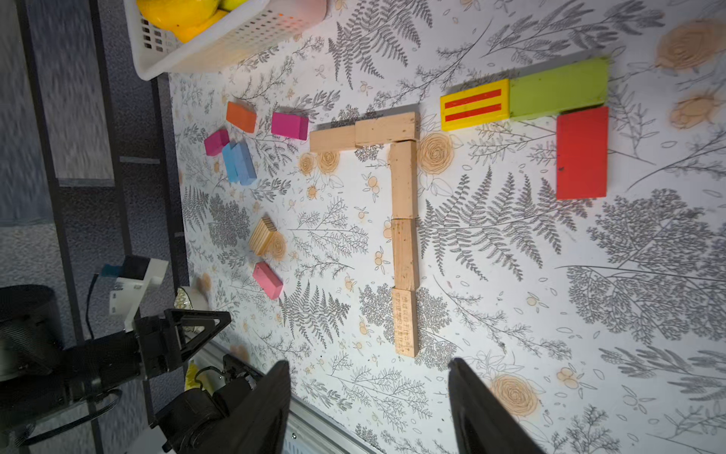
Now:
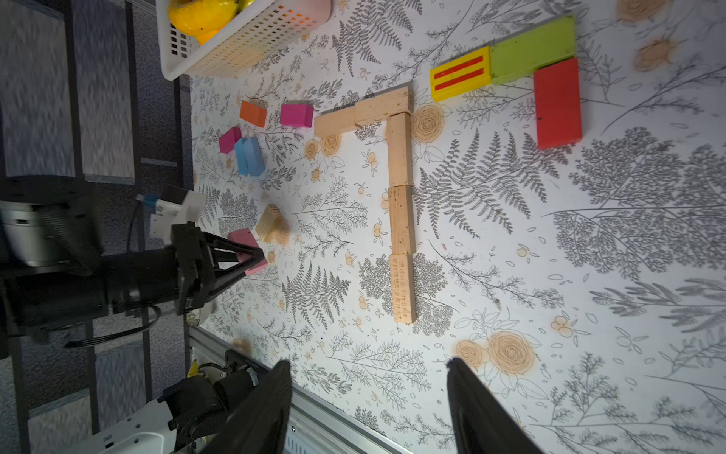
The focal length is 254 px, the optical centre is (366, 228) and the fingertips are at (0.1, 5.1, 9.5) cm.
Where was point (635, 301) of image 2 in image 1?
[645, 364]
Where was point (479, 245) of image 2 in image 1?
[486, 288]
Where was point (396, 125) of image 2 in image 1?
[400, 153]
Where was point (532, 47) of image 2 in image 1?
[558, 88]
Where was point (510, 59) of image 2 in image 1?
[531, 98]
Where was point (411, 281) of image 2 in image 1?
[414, 315]
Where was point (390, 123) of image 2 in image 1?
[394, 149]
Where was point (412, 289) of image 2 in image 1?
[415, 323]
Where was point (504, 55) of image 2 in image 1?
[525, 93]
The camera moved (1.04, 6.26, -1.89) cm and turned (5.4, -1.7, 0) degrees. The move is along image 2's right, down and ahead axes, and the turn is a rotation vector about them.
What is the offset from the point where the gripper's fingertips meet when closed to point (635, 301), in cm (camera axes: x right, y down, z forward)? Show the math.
Match in image 1: (645, 364)
Lens distortion: small
With the camera's turn undone = (645, 364) rotated by (-5.4, 1.7, 0) degrees = (680, 402)
Parallax in y = 402 − 301 = 101 px
Pixels from centre = 402 − 228 = 174 px
Depth = (focal length × move down − pixels from centre × move ahead) / parallax = (254 × 6.26 − 174 × (-1.89)) / 101 = (1590.04 − (-328.86)) / 101 = 1918.9 / 101 = 19.0 cm
Right of the camera ≈ 20.2 cm
Down from the camera ≈ 5.1 cm
Offset = (right, down, depth) − fingertips = (20.2, 5.1, 19.0) − (0.1, 5.1, 9.5) = (20.1, 0.0, 9.5) cm
Between the fingers? no
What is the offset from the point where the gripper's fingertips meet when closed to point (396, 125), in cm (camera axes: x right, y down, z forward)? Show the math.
Match in image 1: (400, 153)
Lens distortion: small
With the camera's turn undone = (400, 153) rotated by (-5.4, 1.7, 0) degrees = (407, 178)
Parallax in y = 178 − 125 = 53 px
Pixels from centre = 178 − 228 = -50 px
Depth = (focal length × move down − pixels from centre × move ahead) / parallax = (254 × 6.26 − (-50) × (-1.89)) / 53 = (1590.04 − 94.5) / 53 = 1495.54 / 53 = 28.2 cm
Right of the camera ≈ 3.3 cm
Down from the camera ≈ -10.8 cm
Offset = (right, down, depth) − fingertips = (3.3, -10.8, 28.2) − (0.1, 5.1, 9.5) = (3.2, -15.9, 18.7) cm
Between the fingers? no
